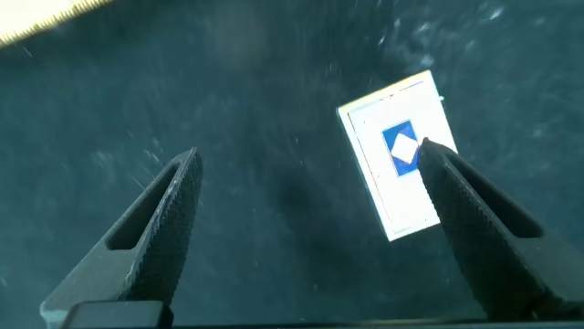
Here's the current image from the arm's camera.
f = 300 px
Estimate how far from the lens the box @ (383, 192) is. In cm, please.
19.5 cm

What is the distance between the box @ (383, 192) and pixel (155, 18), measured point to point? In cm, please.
19.4 cm

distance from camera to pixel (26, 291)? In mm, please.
230 mm

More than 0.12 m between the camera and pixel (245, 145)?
Yes

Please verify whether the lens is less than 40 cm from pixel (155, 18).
Yes

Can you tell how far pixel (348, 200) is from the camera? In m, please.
0.213 m

